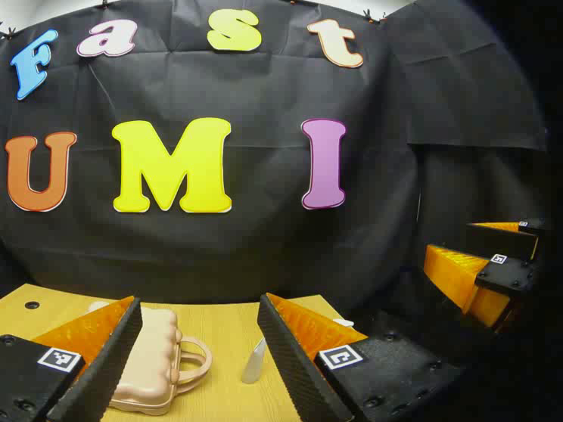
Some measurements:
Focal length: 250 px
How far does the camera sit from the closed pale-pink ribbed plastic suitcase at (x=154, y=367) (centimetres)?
About 21.8 centimetres from the camera.
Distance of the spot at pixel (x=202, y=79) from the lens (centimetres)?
Somewhere near 57.5 centimetres.
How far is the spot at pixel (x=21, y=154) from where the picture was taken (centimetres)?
About 39.8 centimetres from the camera.
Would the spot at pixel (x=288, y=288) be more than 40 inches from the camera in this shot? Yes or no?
no
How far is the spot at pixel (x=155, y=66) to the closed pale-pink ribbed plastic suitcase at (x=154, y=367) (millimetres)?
About 826 millimetres apart.
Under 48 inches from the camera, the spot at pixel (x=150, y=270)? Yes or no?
yes
